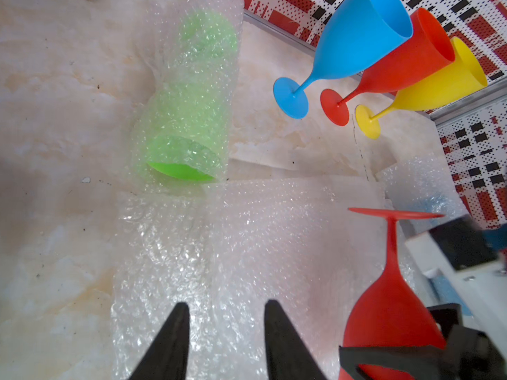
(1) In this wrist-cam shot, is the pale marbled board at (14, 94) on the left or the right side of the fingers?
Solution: left
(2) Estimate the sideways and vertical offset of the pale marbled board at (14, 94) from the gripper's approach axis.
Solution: left by 20.0 cm / up by 5.7 cm
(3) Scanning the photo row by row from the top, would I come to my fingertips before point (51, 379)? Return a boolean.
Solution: true
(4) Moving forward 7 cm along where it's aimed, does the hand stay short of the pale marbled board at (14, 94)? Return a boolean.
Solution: true
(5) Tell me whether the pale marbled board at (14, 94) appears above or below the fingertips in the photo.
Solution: above
